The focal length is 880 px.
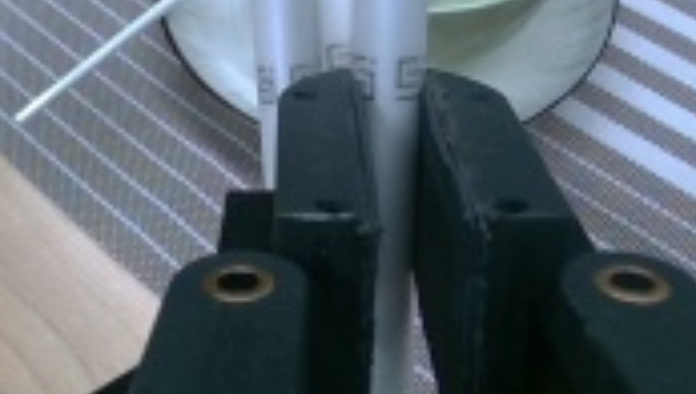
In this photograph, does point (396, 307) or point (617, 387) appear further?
point (396, 307)

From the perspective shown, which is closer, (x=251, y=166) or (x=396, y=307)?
(x=396, y=307)

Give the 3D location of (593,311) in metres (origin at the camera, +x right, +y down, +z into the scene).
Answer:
(0.018, 0.008, 0.068)

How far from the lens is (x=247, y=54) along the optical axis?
0.344 m

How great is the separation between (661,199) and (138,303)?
0.189 meters

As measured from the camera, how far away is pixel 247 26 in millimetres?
352

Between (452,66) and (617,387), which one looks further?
(452,66)

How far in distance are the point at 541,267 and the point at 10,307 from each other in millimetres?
262

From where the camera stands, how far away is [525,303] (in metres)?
0.078

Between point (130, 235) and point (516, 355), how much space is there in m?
0.252

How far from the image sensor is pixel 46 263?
309 millimetres

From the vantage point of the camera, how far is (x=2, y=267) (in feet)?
1.011

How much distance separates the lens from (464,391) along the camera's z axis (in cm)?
8.2

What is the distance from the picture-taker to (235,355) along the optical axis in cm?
6.3

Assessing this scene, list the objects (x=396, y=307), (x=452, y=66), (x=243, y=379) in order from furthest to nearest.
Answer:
(x=452, y=66)
(x=396, y=307)
(x=243, y=379)

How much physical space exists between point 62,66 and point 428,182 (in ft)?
0.962

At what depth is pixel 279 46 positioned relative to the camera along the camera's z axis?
0.316 feet

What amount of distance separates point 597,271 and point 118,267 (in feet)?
0.843

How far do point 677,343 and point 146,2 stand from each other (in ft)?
1.108

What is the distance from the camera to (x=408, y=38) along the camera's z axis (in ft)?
0.306

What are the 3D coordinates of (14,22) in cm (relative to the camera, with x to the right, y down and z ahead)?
(-14.4, -7.5, 36.5)

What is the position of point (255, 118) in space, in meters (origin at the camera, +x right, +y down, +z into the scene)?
(-0.034, -0.029, 0.319)

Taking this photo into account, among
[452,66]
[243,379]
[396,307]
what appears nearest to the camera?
[243,379]
